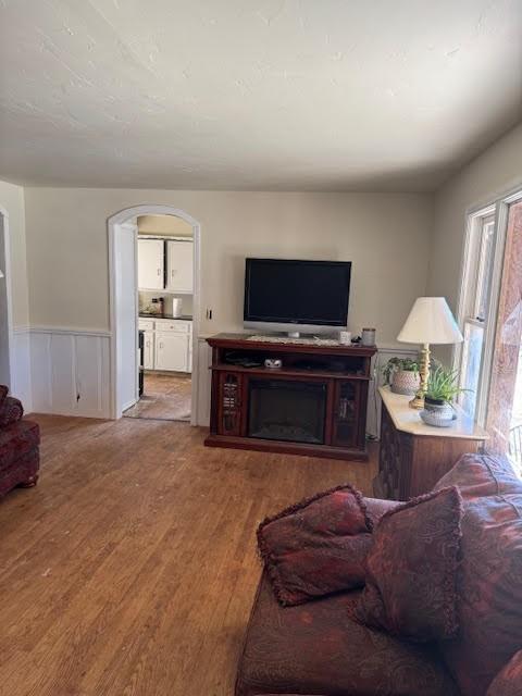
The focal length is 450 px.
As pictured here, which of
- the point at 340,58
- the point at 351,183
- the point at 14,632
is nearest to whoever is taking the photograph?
the point at 340,58

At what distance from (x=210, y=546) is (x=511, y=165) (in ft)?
8.70

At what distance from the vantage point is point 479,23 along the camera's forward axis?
4.62 ft

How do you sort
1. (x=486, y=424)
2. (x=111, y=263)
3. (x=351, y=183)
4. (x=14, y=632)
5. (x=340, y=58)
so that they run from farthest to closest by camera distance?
(x=111, y=263), (x=351, y=183), (x=486, y=424), (x=14, y=632), (x=340, y=58)

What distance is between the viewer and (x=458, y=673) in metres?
1.24

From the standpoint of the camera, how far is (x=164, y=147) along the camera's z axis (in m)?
2.93

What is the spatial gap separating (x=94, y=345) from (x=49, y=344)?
0.52 m

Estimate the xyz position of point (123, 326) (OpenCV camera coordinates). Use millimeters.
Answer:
(-1511, -233, 4953)

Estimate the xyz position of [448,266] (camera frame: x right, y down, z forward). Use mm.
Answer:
(1453, -628, 3492)

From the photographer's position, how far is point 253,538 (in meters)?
2.76

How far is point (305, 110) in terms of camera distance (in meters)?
2.20

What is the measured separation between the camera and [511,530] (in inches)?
50.0

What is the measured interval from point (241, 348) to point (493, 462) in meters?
2.68

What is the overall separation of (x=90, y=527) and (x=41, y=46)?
2.53 meters

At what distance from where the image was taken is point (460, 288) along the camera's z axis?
3113 millimetres

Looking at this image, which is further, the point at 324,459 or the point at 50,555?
the point at 324,459

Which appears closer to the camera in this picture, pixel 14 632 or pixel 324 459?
pixel 14 632

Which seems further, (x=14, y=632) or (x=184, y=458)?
(x=184, y=458)

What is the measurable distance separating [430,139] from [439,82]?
81 cm

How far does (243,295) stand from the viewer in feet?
14.9

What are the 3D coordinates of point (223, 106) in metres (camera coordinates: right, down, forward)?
(-0.18, -1.16, 2.17)

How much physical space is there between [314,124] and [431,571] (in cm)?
215

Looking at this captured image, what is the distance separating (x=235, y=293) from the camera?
4.56 metres
